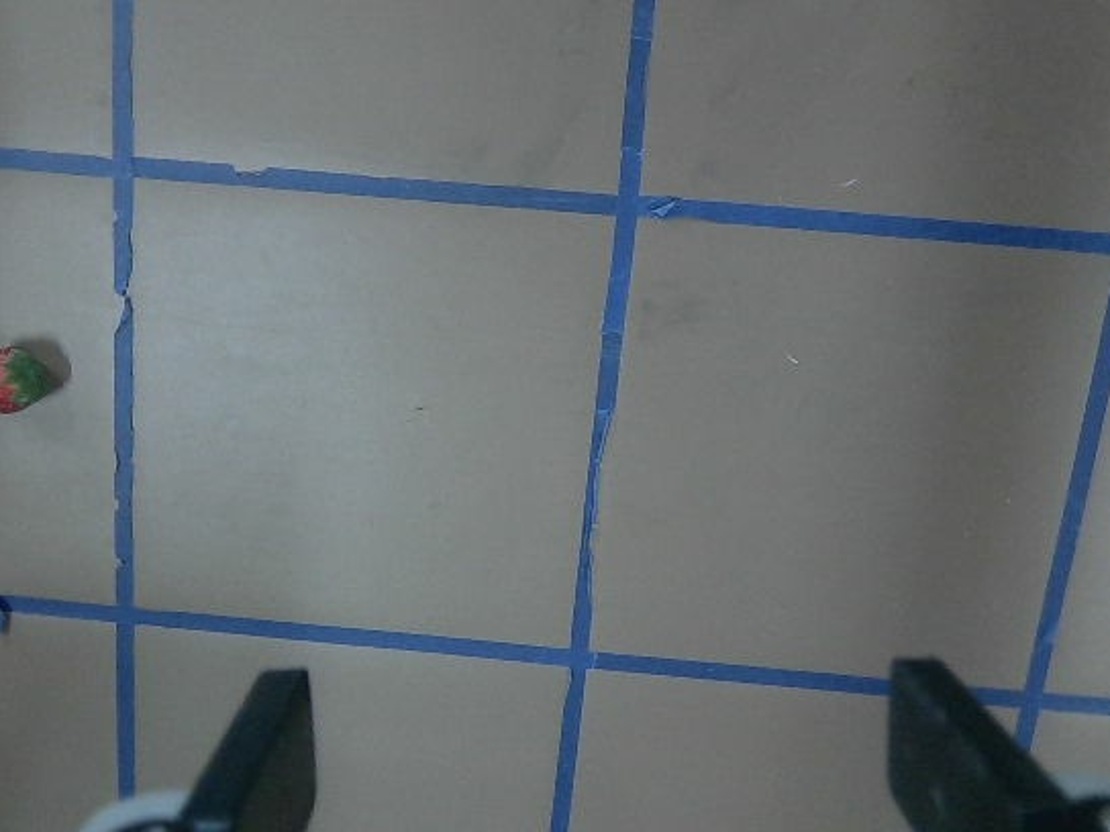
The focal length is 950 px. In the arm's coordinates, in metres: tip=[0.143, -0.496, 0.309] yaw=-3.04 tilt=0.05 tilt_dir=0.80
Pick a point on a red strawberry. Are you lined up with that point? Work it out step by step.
Red strawberry: pixel (11, 378)
Going straight down, the gripper lands at: (580, 373)
Gap right in the image ≈ -0.274 m
Gap up in the image ≈ 0.007 m
Image right, in the arm's axes = (cos(yaw), sin(yaw)) = (cos(-3.04), sin(-3.04)) = (-0.995, -0.101)
Image up, in the arm's axes = (-sin(yaw), cos(yaw)) = (0.101, -0.995)
Move = gap right × image right + gap up × image up = -0.274 × (-0.995, -0.101) + 0.007 × (0.101, -0.995) = (0.273, 0.021) m
New position = tip + move = (0.143, -0.496) + (0.273, 0.021) = (0.416, -0.475) m
Distance to move = √(0.273² + 0.021²) = 0.274 m
Lined up (within 0.02 m)? 0.274 ≥ 0.02, so no
